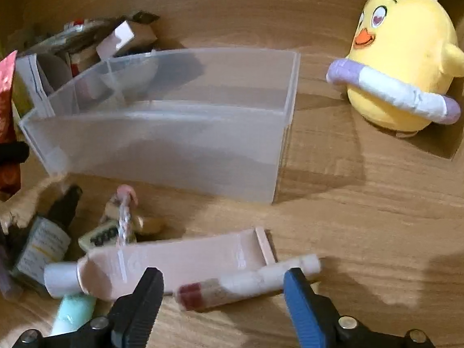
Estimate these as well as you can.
Would taping a card over the right half of the image leave the yellow chick plush mostly uncovered? Answer: No.
With y measured upward from the image's bottom edge, which of the yellow chick plush or the red cap at x=191, y=296 comes first when sorting by y descending? Answer: The yellow chick plush.
Suppose the pink tube was accidentally set down in the yellow chick plush's spot. To return it, should it go left or right in this view? Answer: Left.
Sorting the yellow chick plush and the red cap at x=191, y=296 by pixel row counted from the top, smallest first, which ends up first in the list: the red cap at x=191, y=296 or the yellow chick plush? Answer: The yellow chick plush.
